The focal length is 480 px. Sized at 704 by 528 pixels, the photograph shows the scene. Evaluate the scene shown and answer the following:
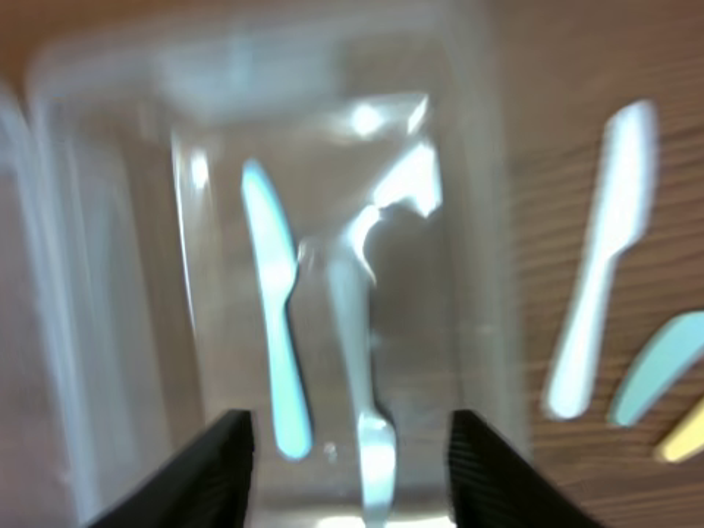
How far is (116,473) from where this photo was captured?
1.047 ft

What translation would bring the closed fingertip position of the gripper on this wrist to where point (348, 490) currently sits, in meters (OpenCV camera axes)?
(0.000, 0.108, 0.205)

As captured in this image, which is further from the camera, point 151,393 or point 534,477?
point 151,393

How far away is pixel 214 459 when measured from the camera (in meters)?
0.071

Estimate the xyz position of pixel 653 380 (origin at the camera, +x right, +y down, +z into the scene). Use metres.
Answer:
(0.174, 0.067, 0.276)

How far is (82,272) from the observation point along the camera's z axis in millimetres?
315

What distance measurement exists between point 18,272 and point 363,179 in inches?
9.66

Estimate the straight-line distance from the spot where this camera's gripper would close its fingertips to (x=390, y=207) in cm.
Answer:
20.8

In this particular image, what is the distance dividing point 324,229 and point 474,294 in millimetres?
98

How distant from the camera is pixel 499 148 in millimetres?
281

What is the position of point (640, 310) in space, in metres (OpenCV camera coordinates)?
(0.166, 0.027, 0.276)

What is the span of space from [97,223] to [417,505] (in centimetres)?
27.5

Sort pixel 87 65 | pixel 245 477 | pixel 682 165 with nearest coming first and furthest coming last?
pixel 245 477, pixel 682 165, pixel 87 65

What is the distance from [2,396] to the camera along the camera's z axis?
32.7cm

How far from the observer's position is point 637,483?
280 mm

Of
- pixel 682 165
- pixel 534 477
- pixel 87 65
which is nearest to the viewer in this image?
pixel 534 477

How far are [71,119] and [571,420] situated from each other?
37.0cm

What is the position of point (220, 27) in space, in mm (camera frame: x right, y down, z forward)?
(-83, -150, 296)

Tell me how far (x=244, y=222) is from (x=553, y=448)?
23.3 cm

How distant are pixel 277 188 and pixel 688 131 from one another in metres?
0.238

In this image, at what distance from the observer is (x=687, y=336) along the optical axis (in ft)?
0.896

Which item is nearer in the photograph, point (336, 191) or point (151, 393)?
point (336, 191)

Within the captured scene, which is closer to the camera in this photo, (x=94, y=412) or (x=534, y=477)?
(x=534, y=477)

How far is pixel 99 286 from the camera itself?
31.4 cm

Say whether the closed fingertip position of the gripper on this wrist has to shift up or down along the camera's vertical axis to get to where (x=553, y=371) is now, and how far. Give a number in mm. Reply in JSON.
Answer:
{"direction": "down", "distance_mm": 29}

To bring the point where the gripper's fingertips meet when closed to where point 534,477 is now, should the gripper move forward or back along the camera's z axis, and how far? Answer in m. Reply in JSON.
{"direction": "back", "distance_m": 0.029}

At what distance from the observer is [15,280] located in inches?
12.66
